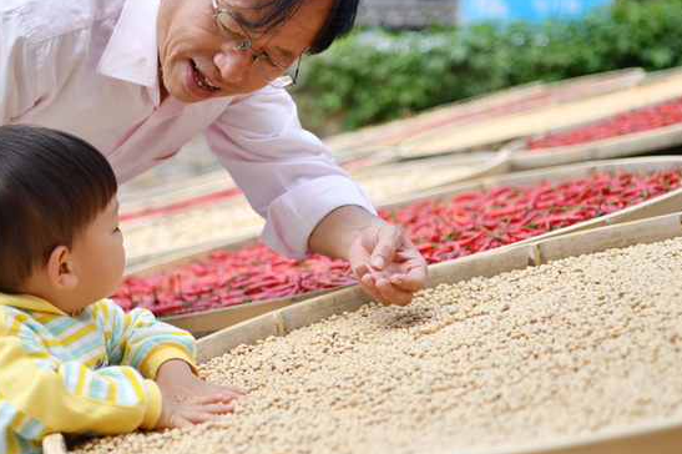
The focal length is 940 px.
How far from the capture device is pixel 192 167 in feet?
23.6

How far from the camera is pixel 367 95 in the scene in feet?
23.9

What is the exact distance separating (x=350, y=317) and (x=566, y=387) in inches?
27.0

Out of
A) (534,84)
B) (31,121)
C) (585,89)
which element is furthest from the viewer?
(534,84)

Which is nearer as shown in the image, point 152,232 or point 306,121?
point 152,232

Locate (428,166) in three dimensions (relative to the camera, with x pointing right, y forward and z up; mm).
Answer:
(356, 3855, 248)

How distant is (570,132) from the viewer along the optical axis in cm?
388

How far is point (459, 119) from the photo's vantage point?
5203 millimetres

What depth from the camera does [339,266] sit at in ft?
7.67

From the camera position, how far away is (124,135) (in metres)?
1.84

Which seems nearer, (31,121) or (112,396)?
(112,396)

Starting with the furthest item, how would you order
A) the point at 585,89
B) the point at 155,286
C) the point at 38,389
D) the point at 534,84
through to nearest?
the point at 534,84 > the point at 585,89 > the point at 155,286 > the point at 38,389

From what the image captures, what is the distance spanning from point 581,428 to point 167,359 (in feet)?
2.28

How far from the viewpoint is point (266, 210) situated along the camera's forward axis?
6.98 ft

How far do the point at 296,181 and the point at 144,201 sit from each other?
7.68 feet

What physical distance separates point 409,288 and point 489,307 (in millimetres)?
149

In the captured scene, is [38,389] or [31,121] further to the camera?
[31,121]

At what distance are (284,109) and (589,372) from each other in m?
1.04

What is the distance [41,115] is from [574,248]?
41.7 inches

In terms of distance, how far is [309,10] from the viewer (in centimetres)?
157

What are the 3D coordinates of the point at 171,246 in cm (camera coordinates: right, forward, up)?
(-56, 309, -6)

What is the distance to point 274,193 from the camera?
209cm

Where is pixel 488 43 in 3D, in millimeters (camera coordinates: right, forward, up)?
(1084, 6935, 1357)
